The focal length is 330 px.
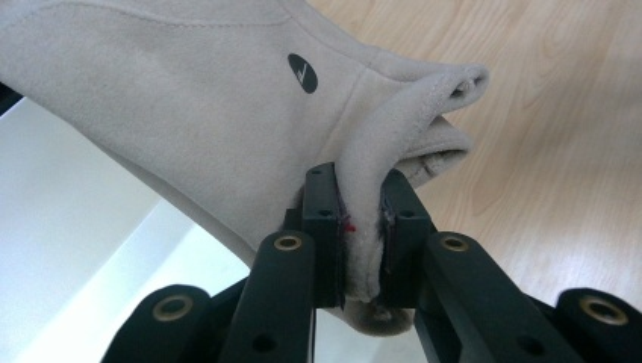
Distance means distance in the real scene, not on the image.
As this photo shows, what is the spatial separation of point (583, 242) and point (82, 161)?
0.386 metres

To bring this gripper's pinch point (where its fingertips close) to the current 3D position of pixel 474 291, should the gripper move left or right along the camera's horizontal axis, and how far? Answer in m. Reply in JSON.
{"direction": "right", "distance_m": 0.017}

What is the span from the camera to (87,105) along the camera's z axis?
93 millimetres

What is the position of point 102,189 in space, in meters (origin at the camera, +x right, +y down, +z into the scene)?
(-0.180, 0.007, 0.270)

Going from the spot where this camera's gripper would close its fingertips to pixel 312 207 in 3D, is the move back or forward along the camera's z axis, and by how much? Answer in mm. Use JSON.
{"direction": "back", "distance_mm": 29}

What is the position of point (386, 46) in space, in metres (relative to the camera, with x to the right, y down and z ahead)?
(0.080, -0.160, 0.388)

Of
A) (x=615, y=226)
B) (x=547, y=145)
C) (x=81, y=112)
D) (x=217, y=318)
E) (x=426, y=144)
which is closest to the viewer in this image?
(x=217, y=318)

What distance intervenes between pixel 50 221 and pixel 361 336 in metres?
0.248

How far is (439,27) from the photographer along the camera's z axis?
1.277ft

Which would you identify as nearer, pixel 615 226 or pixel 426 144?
pixel 426 144

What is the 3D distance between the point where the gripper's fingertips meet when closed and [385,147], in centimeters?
2.2

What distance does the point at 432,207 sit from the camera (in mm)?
281

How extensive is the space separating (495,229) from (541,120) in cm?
12.5

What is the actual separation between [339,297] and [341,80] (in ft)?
0.384

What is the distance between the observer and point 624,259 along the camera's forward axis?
9.34 inches

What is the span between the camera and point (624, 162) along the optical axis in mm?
274

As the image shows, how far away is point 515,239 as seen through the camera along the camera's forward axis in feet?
0.839

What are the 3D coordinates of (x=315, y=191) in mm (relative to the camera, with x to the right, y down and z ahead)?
(-1, 3, 94)

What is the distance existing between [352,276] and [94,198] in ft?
0.877

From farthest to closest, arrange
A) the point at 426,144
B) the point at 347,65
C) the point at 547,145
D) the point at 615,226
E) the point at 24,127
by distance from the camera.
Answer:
the point at 547,145
the point at 615,226
the point at 24,127
the point at 347,65
the point at 426,144

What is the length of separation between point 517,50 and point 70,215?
1.495 ft

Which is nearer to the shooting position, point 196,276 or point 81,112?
point 81,112

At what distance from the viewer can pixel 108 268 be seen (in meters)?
0.295

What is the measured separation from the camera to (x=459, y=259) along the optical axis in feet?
0.220

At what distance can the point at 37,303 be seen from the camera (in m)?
0.263

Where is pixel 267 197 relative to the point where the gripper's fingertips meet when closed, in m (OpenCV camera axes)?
(-0.030, -0.001, 0.008)
